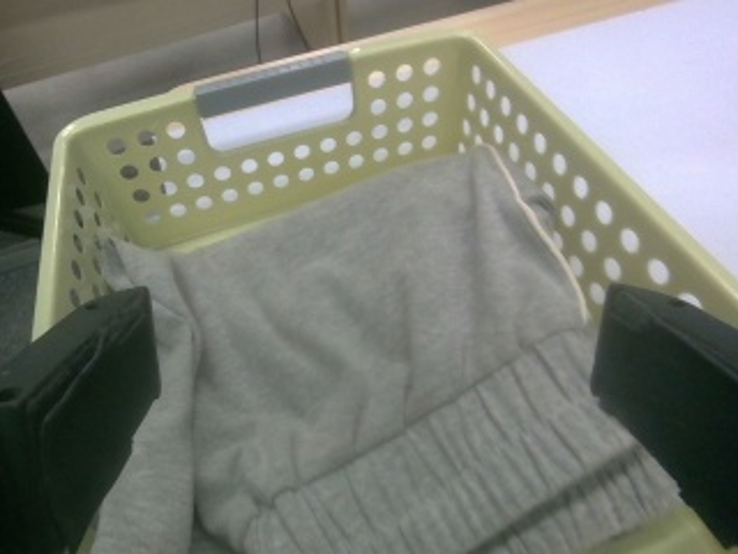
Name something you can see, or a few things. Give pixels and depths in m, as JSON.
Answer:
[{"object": "pale yellow perforated basket", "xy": [321, 109], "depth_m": 0.266}, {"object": "crumpled grey garment", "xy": [379, 356], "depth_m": 0.204}]

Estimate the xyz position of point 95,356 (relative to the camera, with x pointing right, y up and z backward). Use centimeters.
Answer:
(-4.0, -1.2, -7.0)

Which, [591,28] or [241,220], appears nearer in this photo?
[241,220]

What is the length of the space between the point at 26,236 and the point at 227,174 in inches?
43.30

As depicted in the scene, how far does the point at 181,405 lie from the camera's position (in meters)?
0.19

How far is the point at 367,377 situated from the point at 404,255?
0.183 ft

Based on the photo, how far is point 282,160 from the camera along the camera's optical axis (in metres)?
0.27

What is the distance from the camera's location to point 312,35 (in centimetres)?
148.9

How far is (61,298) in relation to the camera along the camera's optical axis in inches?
6.52

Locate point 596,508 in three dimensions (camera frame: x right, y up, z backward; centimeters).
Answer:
(7.2, -7.4, -16.5)

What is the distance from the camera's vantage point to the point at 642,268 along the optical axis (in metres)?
0.18

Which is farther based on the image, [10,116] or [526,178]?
[10,116]

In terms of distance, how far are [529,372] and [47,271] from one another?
0.17 m

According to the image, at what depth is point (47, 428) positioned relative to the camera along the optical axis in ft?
0.19

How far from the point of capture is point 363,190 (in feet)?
0.84

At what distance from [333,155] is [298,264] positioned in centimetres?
7.5

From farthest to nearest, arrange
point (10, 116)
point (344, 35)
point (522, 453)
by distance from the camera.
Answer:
point (344, 35)
point (10, 116)
point (522, 453)

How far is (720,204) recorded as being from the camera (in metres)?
0.29
